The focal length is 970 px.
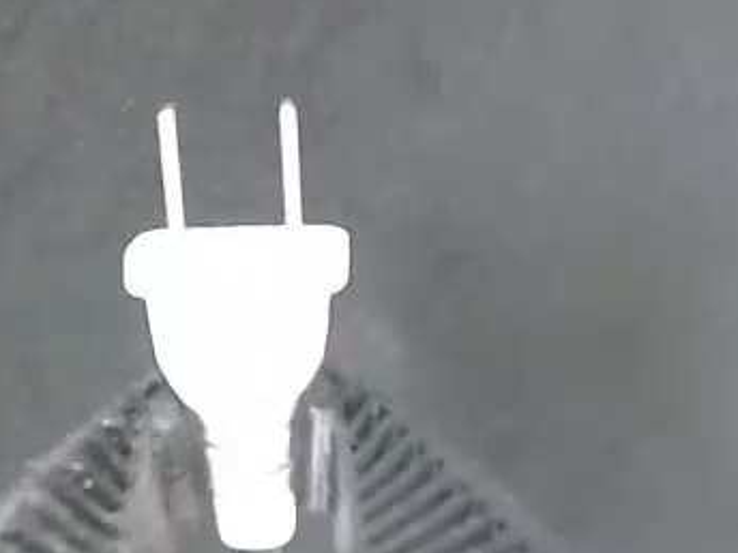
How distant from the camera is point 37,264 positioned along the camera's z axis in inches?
8.61

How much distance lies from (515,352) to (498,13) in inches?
3.56

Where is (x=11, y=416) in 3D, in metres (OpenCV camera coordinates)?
(-0.081, 0.032, 0.219)

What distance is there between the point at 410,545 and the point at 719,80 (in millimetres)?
227

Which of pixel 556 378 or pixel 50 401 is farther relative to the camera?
pixel 556 378

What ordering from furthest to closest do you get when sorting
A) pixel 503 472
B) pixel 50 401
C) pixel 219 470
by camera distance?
pixel 503 472
pixel 50 401
pixel 219 470

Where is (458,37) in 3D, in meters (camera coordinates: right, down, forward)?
(0.023, -0.062, 0.254)

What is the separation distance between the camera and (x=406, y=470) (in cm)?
10.6

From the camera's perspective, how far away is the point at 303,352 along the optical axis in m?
0.12

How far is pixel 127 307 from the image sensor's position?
226 mm

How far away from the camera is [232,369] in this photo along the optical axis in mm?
118

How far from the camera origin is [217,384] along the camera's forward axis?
0.389ft

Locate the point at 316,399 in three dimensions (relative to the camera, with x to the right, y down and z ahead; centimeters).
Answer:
(-0.7, 1.5, 12.2)

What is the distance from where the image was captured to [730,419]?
29.2 centimetres

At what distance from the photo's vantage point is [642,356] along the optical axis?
0.28 metres

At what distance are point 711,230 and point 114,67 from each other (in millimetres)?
173

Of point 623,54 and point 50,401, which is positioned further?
point 623,54

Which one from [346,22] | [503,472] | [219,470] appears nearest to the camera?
[219,470]

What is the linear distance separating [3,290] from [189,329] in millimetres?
117

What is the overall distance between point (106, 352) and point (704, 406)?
0.17 m

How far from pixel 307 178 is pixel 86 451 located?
144mm

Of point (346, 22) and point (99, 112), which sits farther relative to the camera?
point (346, 22)

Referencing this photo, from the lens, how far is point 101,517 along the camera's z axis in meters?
0.09
